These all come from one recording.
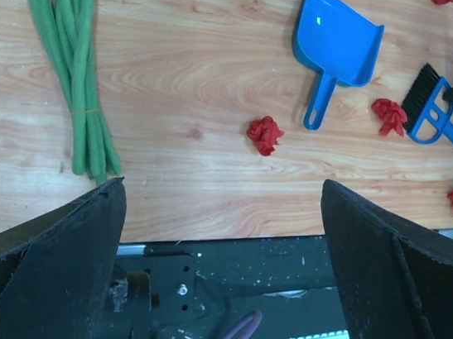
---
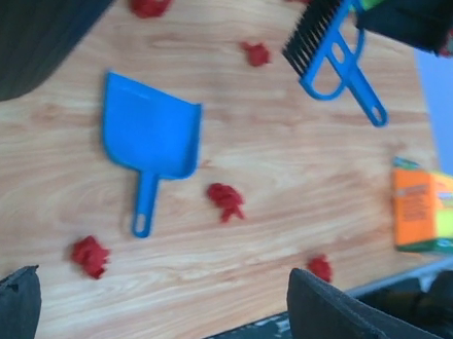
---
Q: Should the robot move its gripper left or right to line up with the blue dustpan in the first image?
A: Right.
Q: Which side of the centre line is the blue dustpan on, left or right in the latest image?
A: Left.
